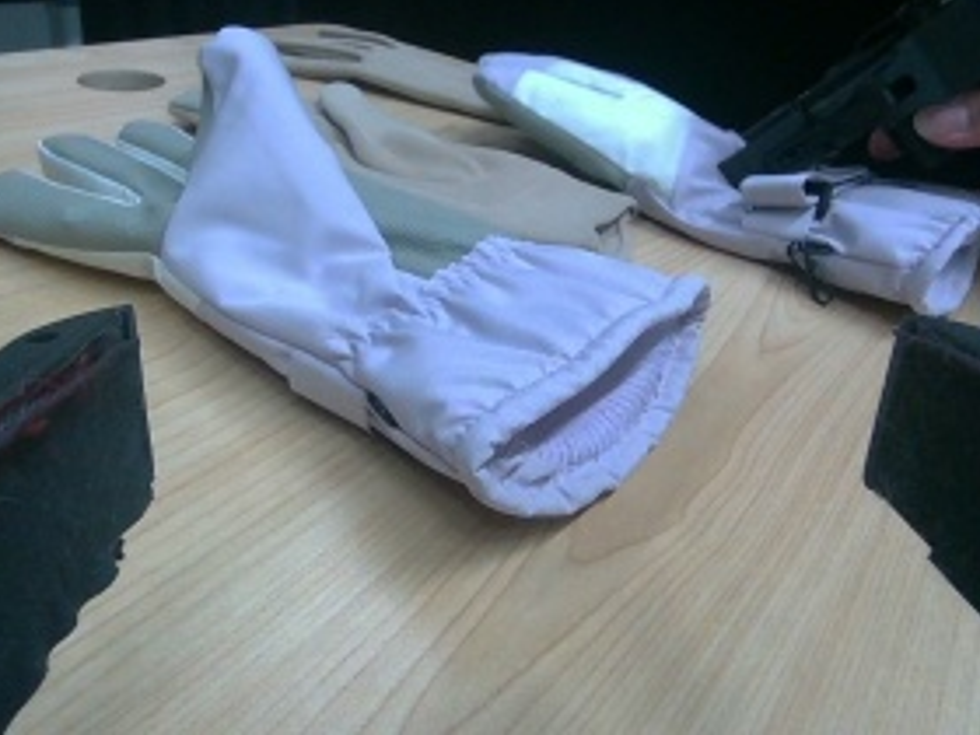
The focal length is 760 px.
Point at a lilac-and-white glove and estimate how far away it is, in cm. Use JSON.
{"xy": [883, 236], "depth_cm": 28.5}
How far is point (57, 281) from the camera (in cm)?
25.0
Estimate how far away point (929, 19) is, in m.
0.278
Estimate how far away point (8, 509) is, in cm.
6.4
